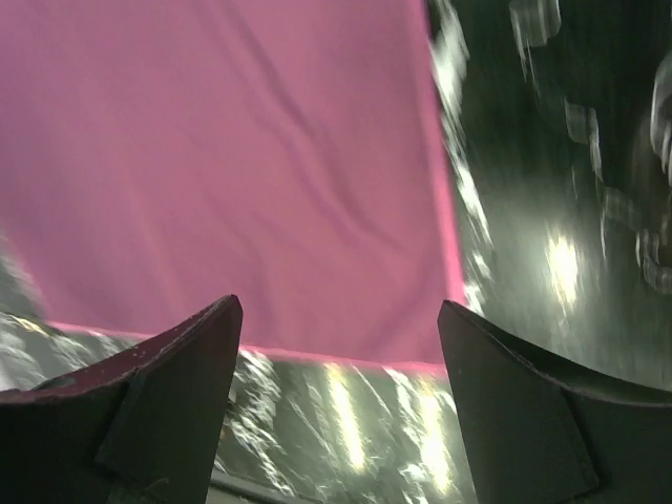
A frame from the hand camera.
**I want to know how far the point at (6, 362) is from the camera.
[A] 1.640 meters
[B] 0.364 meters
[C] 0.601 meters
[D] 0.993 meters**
[C]

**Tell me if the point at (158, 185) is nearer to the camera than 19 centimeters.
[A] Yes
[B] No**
[B]

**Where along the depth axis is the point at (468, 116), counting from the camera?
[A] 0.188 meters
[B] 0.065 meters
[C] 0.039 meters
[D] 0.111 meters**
[A]

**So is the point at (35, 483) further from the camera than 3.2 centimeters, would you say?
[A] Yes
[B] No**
[A]

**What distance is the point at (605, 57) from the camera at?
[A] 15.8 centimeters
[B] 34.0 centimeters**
[A]

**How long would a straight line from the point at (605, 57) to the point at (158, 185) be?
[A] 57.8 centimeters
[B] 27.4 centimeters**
[B]

